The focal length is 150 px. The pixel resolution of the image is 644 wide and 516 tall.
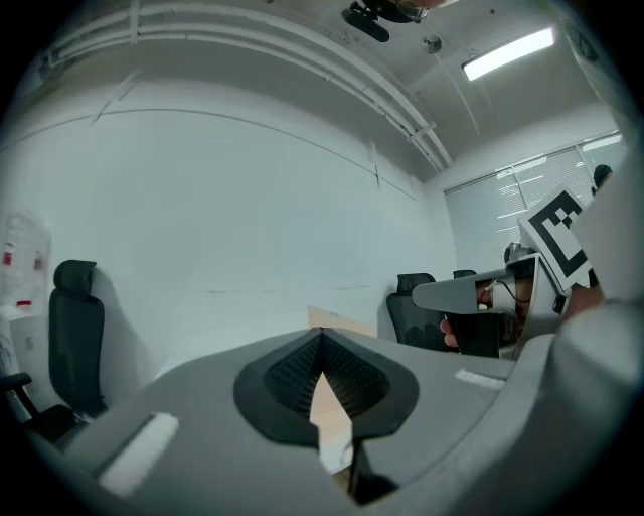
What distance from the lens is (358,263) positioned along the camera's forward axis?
107.7 cm

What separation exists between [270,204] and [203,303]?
0.613 m

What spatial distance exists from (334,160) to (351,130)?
698 mm

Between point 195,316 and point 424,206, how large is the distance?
2.777 meters

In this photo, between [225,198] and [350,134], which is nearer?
[225,198]

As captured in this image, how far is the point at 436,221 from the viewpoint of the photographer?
1.999m

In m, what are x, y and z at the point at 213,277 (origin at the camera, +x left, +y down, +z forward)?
(0.497, 0.111, 0.612)

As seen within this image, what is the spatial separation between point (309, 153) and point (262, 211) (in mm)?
618

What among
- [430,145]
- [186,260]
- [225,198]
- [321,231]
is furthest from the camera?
[430,145]

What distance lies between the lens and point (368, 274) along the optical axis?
111.3 cm

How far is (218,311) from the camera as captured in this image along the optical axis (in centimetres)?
59.7

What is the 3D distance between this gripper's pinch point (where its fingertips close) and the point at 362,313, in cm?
102.6

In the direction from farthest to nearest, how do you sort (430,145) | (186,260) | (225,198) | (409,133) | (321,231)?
(430,145) > (409,133) > (321,231) > (225,198) > (186,260)

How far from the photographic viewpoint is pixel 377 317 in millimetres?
1093

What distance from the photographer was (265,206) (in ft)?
2.602

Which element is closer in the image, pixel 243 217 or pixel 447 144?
pixel 243 217

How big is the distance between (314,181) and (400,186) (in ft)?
4.254

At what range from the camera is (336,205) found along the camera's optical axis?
1.064 metres

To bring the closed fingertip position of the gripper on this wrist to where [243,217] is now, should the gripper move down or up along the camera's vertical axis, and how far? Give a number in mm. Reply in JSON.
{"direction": "up", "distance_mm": 242}

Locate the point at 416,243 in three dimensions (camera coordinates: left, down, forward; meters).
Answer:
(-1.110, -0.121, 1.612)

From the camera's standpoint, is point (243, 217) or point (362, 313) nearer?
point (243, 217)

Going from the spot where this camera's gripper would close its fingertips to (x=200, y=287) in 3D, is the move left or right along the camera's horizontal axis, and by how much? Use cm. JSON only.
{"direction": "left", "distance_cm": 55.4}

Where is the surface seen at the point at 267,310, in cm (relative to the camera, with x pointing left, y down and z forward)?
(27.3, 28.8, 71.3)

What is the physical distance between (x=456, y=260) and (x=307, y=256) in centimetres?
217.6

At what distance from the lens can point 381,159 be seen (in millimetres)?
1592

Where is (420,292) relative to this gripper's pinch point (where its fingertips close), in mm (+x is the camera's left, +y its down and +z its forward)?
(-101, -10, 37)

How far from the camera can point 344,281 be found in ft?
3.233
